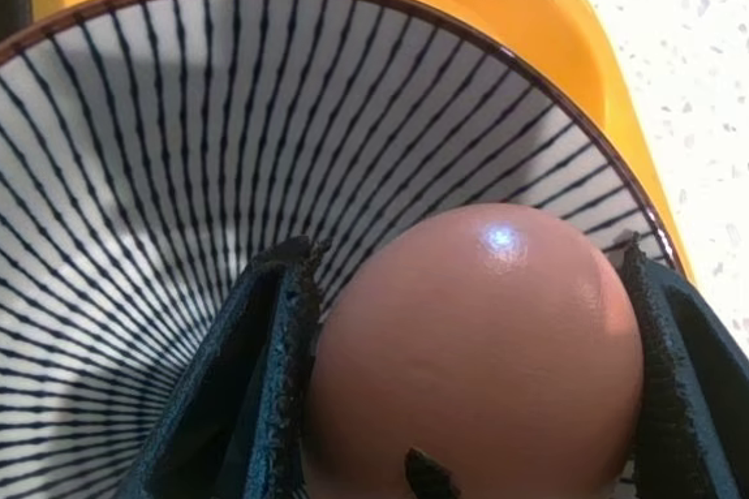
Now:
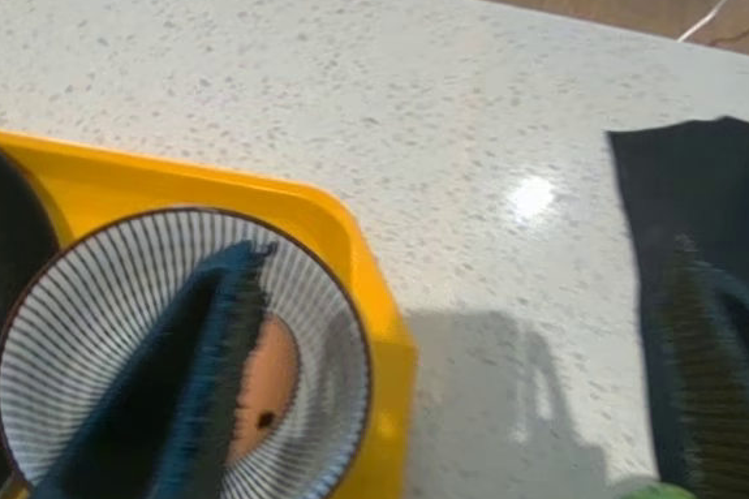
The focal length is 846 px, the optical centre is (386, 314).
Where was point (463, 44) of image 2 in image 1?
out of view
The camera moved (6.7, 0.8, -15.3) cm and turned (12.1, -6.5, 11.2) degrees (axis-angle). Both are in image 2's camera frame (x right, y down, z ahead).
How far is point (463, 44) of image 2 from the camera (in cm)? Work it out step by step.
In image 1: out of view, so can't triangulate
Estimated depth ≈ 37.3 cm
